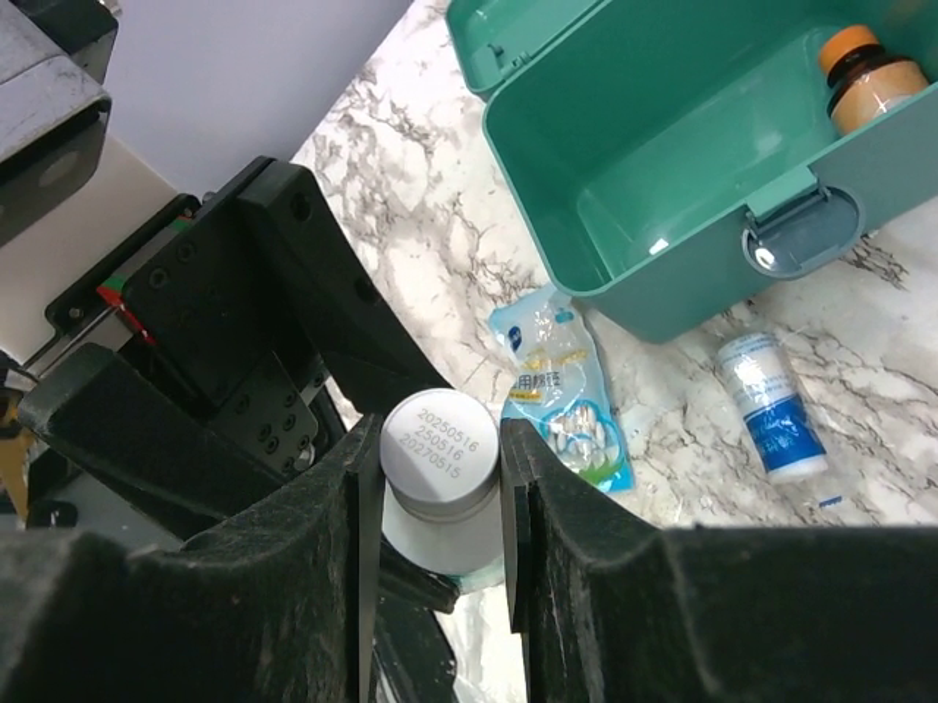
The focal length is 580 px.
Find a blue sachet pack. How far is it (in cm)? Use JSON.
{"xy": [564, 387], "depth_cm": 39.3}
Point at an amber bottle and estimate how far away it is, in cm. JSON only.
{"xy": [866, 73], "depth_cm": 30.7}
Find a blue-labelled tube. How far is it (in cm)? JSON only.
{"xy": [770, 402], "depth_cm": 31.1}
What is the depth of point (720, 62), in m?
0.379
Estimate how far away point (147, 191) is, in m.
0.151
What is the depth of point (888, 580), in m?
0.033
